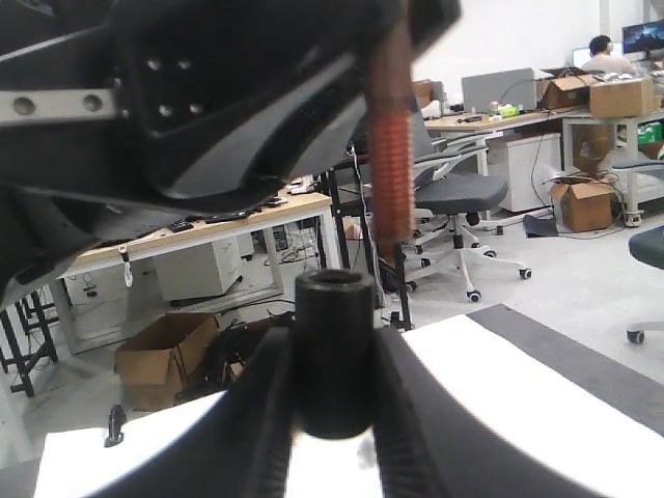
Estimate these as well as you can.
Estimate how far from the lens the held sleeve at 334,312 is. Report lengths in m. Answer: Its depth is about 0.11 metres.
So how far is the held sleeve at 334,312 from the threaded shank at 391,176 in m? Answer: About 0.03 metres.
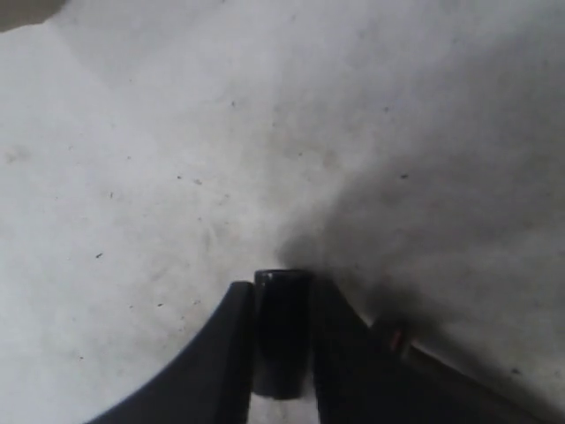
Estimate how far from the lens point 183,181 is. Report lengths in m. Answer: Its depth is about 0.15 metres.
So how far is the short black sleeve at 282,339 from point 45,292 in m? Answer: About 0.18 metres.
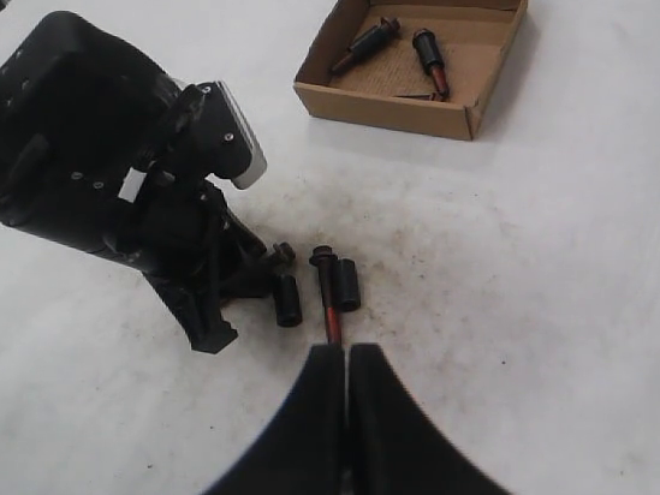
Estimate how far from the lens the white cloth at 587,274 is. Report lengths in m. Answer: Its depth is about 0.37 metres.
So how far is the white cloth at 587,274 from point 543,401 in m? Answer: About 0.09 metres.
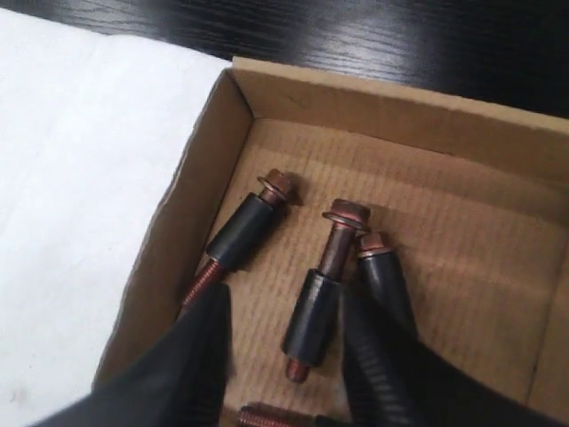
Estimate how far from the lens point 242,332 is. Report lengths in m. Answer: Its depth is about 0.20 metres.
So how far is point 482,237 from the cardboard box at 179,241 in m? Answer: About 0.13 metres.
